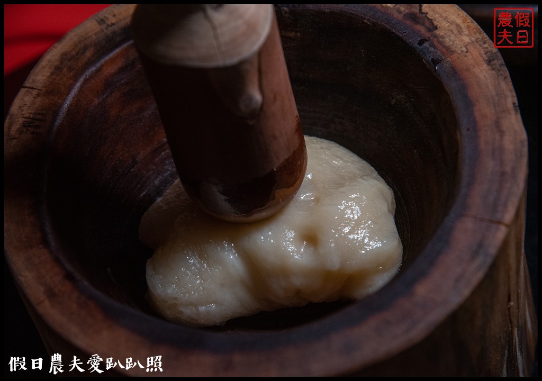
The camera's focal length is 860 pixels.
sensor-to-wooden pestle located at (225, 105) distance (meters)	0.59
straight-line distance the sticky rice dough located at (276, 247) to the wooden pestle located at (225, 105) (meters)	0.14
distance point (370, 230) to point (65, 11) (meters)	0.51
deeper of point (370, 230) and point (65, 11)	point (65, 11)
the sticky rice dough located at (276, 247) depth (meters)	0.68
point (128, 99) distance to camera (meters)	0.74
